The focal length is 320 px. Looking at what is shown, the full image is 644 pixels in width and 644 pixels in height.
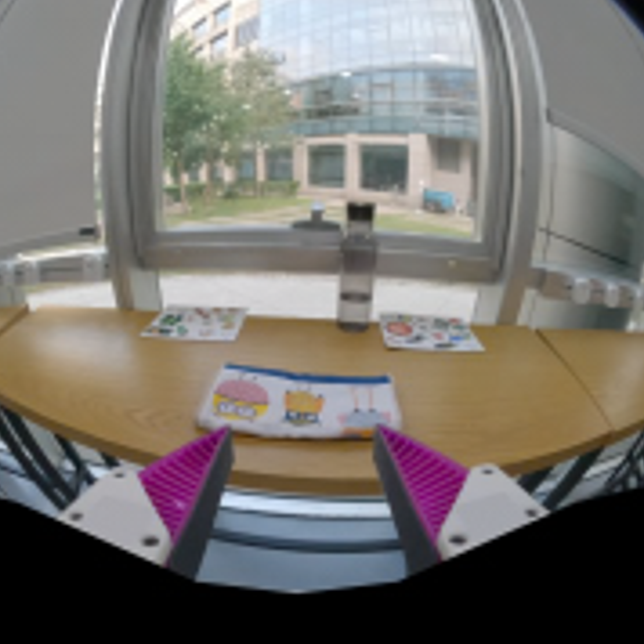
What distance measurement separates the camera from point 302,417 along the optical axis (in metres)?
0.40

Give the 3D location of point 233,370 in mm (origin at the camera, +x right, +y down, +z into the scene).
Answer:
(-136, 76, 472)

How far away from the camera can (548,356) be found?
0.55 metres

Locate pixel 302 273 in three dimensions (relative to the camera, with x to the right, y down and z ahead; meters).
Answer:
(-0.045, -0.113, 0.726)

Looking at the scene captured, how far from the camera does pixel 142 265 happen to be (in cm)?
70.6

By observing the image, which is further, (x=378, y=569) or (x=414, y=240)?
(x=378, y=569)

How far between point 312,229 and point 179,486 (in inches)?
25.61

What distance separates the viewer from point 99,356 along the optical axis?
501mm

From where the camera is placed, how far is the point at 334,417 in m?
0.40

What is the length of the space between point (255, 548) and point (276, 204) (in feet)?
3.63

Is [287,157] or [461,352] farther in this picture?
[287,157]

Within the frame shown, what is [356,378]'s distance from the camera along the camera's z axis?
18.92 inches

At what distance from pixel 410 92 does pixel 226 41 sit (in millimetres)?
463

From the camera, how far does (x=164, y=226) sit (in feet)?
2.33

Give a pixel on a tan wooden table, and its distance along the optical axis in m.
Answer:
[74,367], 0.457 m

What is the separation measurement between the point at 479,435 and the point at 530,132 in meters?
0.63

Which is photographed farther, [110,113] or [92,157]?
[92,157]

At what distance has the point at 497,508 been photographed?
7.2cm
